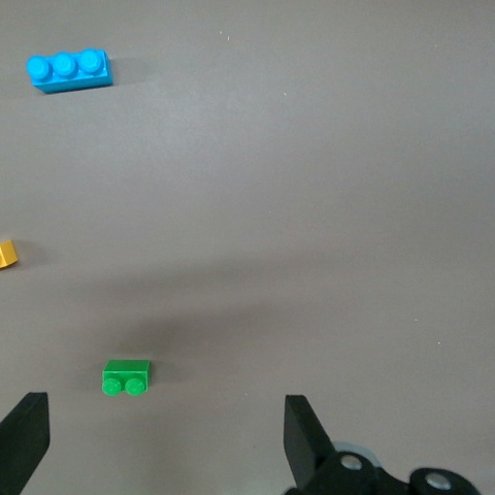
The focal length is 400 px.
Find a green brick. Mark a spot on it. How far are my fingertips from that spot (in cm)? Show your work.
Where the fingertips would meet: pixel (168, 403), depth ≈ 16.4 cm
Green brick: pixel (126, 378), depth ≈ 55.5 cm
Forward = object depth − fingertip depth = 55.5 − 16.4 = 39.1 cm
Right of the fingertips ≈ -8.4 cm
Down from the fingertips ≈ 11.4 cm
Distance = √(forward² + right² + down²) = √(39.1² + (-8.4)² + 11.4²) = 41.6 cm
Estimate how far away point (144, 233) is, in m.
0.564
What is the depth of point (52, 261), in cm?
56.8
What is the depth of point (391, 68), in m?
0.530
